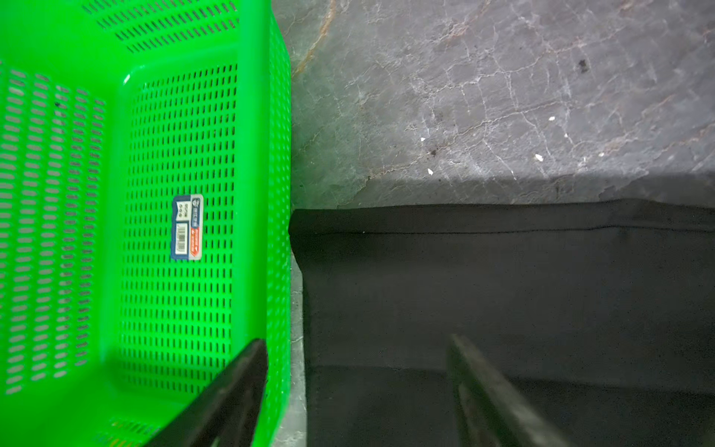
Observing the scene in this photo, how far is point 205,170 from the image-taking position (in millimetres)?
230

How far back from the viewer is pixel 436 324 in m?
0.179

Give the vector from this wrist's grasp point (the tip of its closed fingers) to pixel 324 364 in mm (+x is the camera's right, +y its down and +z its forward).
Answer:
(-25, 60, 101)

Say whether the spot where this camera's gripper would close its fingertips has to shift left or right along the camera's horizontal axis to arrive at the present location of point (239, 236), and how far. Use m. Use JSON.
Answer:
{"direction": "left", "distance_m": 0.053}

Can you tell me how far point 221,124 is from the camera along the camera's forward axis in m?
0.229

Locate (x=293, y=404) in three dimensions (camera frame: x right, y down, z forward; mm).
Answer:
(-51, 142, 200)

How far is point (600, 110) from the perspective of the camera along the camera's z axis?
0.166 metres

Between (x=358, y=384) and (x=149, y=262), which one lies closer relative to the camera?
(x=358, y=384)

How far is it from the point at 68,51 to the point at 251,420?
33.1 cm

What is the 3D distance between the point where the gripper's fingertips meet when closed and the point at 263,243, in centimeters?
6.1

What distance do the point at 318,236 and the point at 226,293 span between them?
0.094 metres

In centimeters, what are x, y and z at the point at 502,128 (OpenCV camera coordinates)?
(10.5, -5.8, 18.0)

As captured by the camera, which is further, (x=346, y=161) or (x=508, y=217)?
(x=346, y=161)

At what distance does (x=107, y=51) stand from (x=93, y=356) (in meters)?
0.273

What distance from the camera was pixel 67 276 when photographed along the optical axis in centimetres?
22.5

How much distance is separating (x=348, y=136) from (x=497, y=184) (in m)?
0.119

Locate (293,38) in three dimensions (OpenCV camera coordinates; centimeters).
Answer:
(-5.8, -15.0, 22.8)

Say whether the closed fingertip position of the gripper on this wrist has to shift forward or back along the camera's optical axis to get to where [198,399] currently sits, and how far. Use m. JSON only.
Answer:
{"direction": "back", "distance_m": 0.025}

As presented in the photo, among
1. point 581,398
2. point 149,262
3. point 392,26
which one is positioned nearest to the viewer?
point 581,398

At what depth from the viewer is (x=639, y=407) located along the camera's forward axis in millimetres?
148

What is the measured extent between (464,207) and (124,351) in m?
0.331

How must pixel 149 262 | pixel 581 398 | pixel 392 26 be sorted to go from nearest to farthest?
pixel 581 398 < pixel 392 26 < pixel 149 262

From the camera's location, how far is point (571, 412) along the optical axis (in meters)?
0.156

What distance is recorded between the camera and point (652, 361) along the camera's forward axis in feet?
0.487

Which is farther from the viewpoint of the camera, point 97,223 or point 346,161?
point 97,223

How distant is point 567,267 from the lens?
0.163 m

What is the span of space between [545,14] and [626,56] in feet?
0.192
